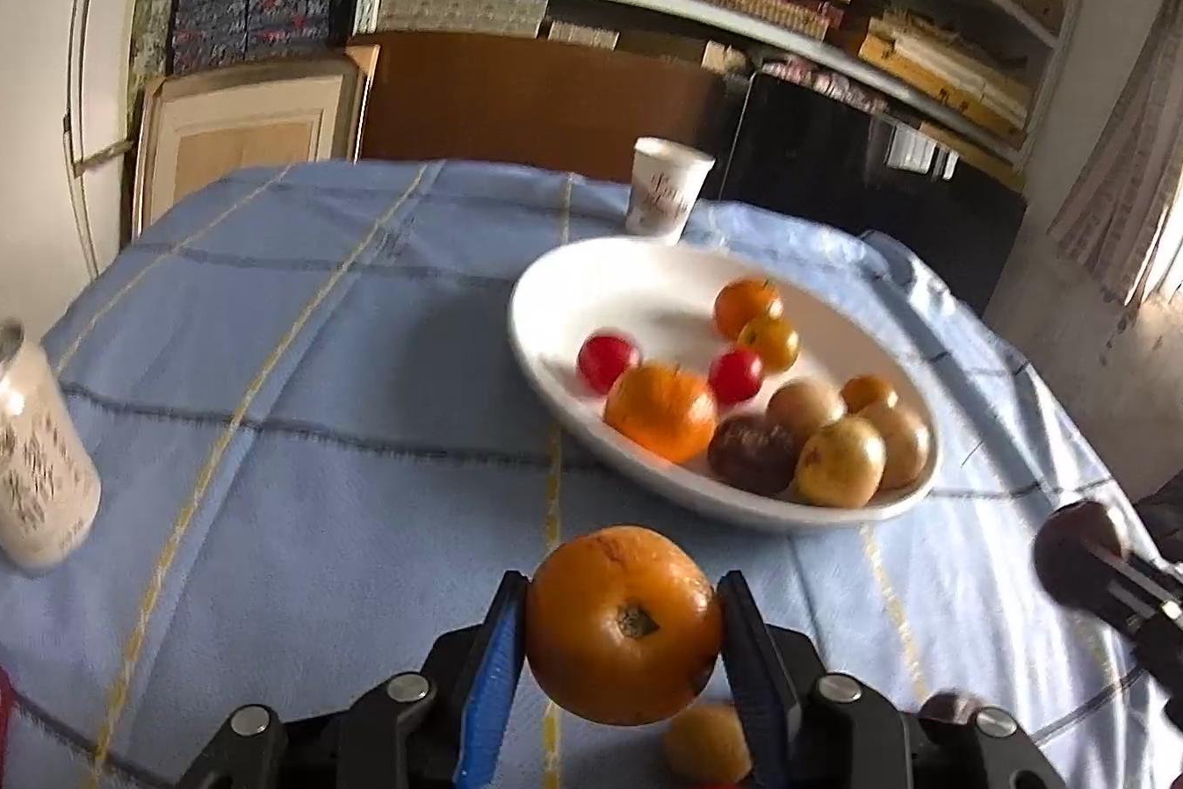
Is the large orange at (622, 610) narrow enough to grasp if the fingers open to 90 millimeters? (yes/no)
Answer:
yes
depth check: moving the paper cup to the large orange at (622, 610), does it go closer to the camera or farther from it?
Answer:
closer
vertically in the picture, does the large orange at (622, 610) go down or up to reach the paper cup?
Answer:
up
